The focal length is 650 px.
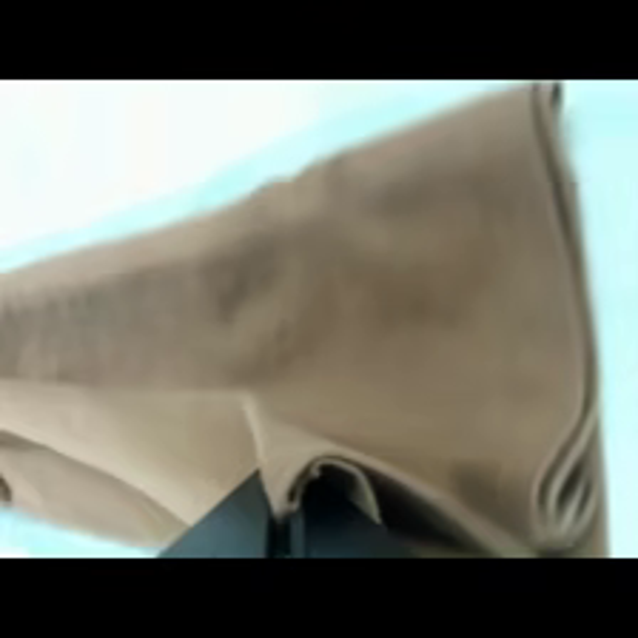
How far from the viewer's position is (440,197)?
8.64 inches

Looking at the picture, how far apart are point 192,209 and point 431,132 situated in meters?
0.126

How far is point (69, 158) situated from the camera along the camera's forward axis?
36.7cm

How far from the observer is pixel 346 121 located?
0.779 ft

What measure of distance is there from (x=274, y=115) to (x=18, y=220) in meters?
0.231

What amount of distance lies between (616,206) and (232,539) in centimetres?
14.0

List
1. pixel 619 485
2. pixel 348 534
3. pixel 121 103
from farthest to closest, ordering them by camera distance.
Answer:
pixel 121 103
pixel 619 485
pixel 348 534

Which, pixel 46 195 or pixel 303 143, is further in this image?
pixel 46 195

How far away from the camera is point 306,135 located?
9.88 inches

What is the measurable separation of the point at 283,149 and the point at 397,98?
0.055m

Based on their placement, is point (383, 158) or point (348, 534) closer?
point (348, 534)

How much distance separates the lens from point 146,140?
31.7 cm

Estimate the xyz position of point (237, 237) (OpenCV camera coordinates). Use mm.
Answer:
(-17, -49, 276)

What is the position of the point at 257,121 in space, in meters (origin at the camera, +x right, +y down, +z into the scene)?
(-0.008, -0.095, 0.266)

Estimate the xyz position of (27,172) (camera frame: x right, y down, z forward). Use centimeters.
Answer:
(-15.4, -11.3, 40.4)

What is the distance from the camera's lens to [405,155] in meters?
0.223

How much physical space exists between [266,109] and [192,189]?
5.8cm

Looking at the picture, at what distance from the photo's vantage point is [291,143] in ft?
0.842

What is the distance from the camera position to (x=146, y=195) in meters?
0.326

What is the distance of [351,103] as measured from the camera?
234 mm

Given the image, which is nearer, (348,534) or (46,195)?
(348,534)

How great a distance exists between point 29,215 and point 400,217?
0.270 m

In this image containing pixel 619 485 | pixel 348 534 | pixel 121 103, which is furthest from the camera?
pixel 121 103
